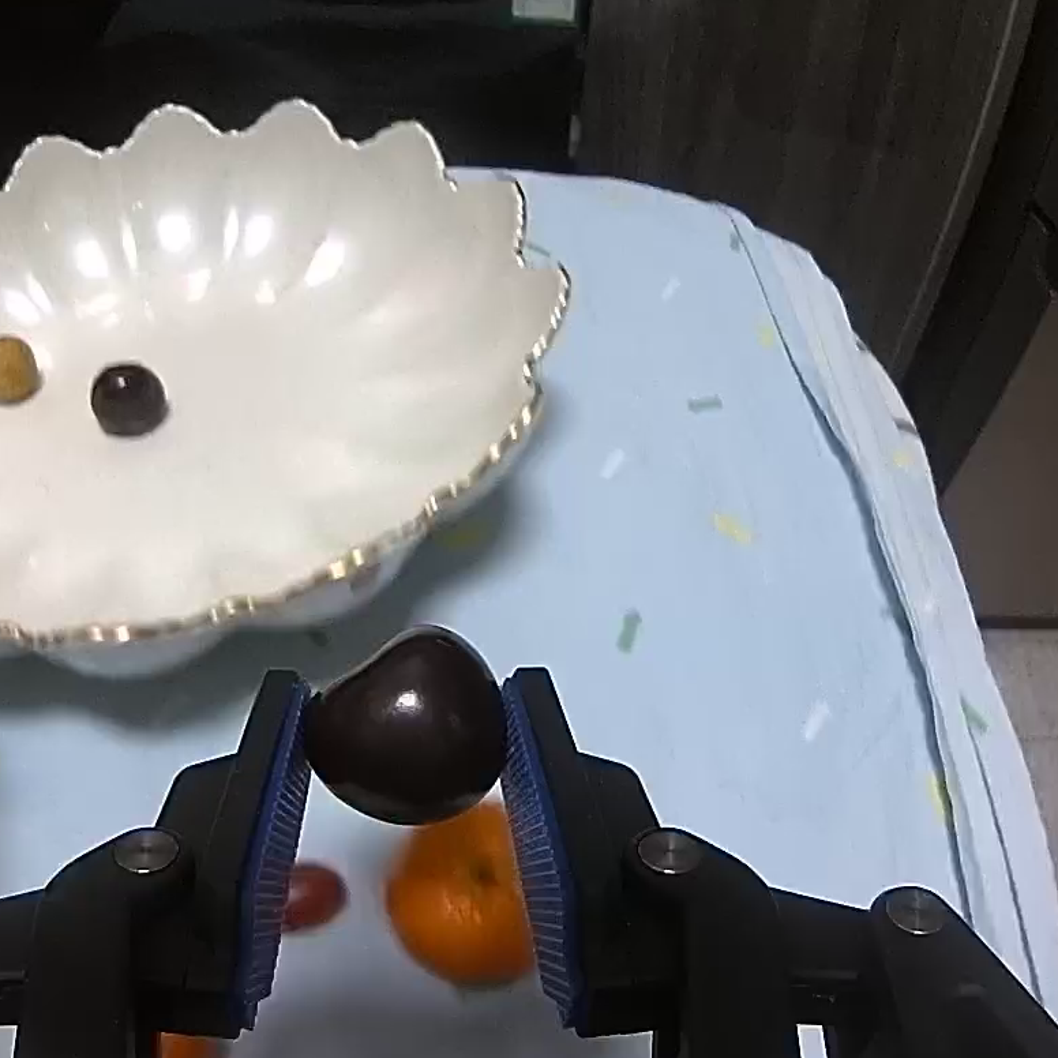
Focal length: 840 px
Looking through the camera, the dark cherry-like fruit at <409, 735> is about 11 centimetres away.
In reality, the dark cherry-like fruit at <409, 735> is 3 centimetres wide.
